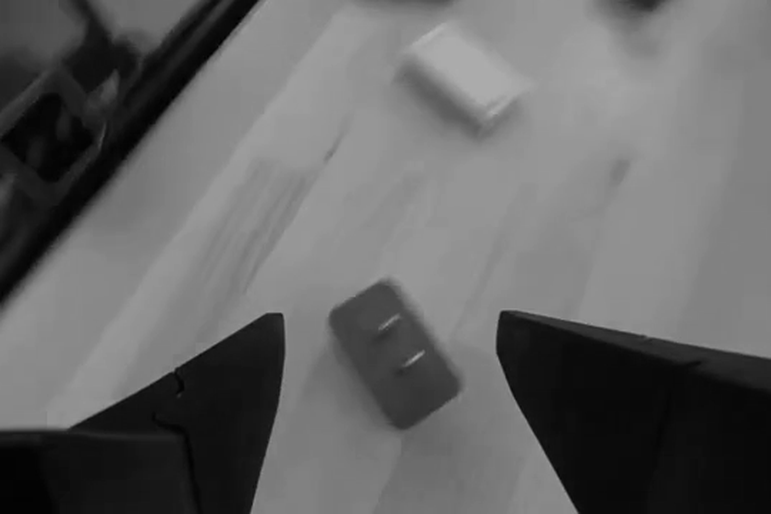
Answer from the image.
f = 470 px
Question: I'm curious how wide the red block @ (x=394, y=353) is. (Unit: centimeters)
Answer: 2.8

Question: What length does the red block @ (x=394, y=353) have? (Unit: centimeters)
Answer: 4.5

